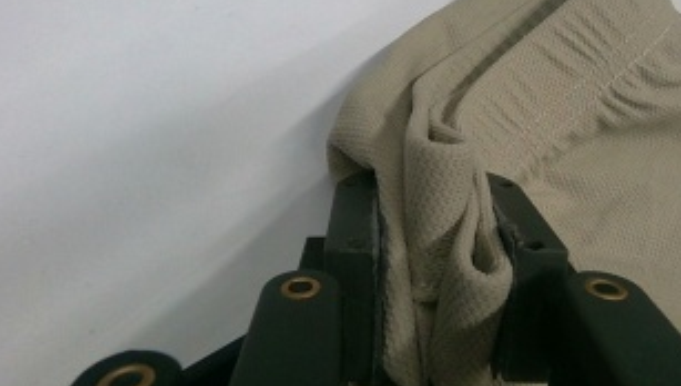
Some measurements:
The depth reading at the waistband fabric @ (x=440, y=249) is 8.2 cm.
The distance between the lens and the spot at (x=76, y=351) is 9.8 cm.
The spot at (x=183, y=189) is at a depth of 11.8 cm.
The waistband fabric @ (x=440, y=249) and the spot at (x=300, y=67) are 8.1 cm apart.
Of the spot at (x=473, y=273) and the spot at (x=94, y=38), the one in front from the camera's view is the spot at (x=473, y=273).
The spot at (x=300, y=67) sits 14.2 cm from the camera.
